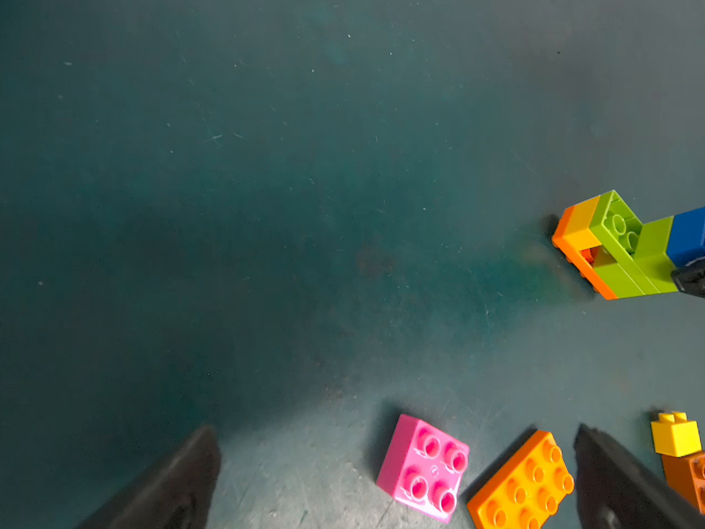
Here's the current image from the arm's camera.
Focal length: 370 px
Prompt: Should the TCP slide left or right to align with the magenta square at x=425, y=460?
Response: right

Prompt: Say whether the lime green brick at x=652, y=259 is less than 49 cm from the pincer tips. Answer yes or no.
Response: yes

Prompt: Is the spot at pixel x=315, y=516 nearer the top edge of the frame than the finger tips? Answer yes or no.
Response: no

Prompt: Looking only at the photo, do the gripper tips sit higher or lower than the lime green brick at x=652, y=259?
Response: lower

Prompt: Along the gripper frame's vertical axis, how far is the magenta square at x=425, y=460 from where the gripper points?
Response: down by 6.7 cm

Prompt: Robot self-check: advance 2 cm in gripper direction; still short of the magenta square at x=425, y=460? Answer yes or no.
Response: yes

